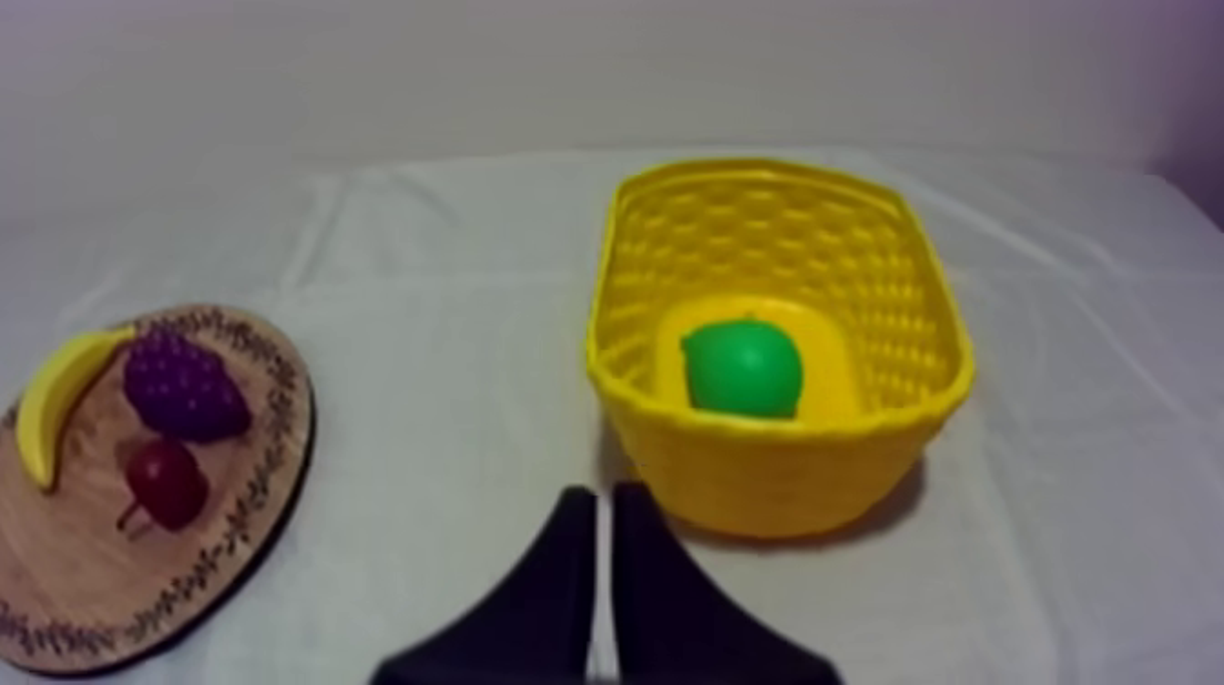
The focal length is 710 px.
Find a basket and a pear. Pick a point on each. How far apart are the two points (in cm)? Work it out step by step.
Basket: pixel (784, 465), depth ≈ 28.7 cm
Pear: pixel (742, 368), depth ≈ 36.3 cm
Difference across the image ≈ 3.8 cm
Depth difference = 36.3 − 28.7 = 7.6 cm
Straight-line distance = √(difference across the image² + depth difference²) = √(3.8² + 7.6²) = 8.5 cm
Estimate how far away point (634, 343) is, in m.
0.42
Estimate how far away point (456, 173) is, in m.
0.63
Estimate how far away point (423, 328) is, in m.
0.47
